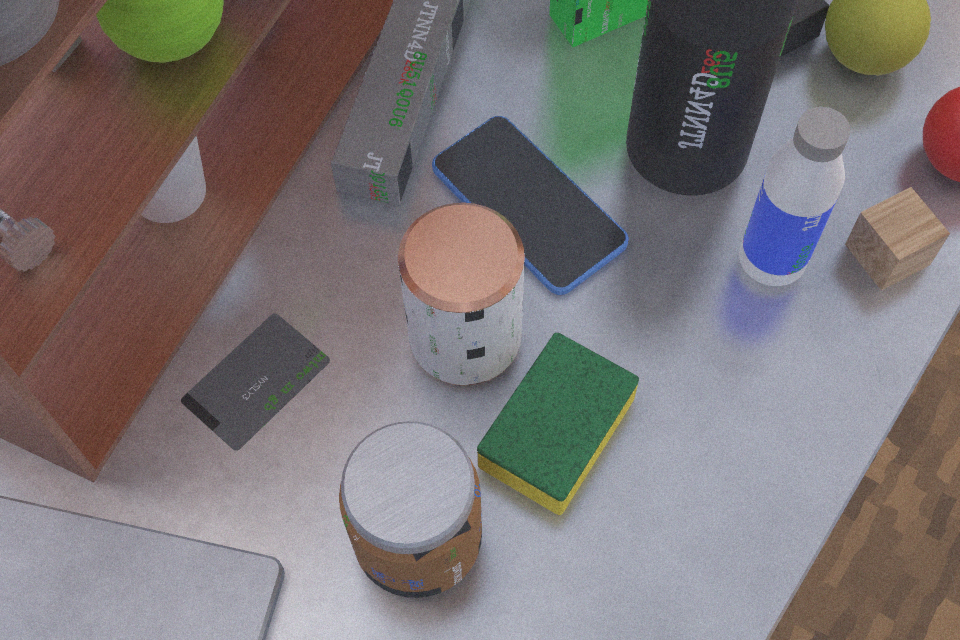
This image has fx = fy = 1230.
200 centimeters: is the phone seen at (532, 203) farther than that from the camera? True or false?
Answer:
False.
Estimate the camera's range to the spot at pixel (621, 74). Give it in centimeters. Leave out the unit.
Answer:
91.0
i need the depth for the jar seen at (412, 508)
Give it in centimeters. Leave out the unit.
Answer:
65.6
What is the depth value of the sponge seen at (557, 422) in centimeters? Leave out the unit.
Answer:
74.9
Give me the range from the camera to the bottle seen at (796, 199). Give it in centimeters. Leave out the unit.
Answer:
73.6
Distance between the spot at pixel (753, 135) and the bottle seen at (796, 199) please
Give it in centimeters. Leave out the unit.
Answer:
10.8
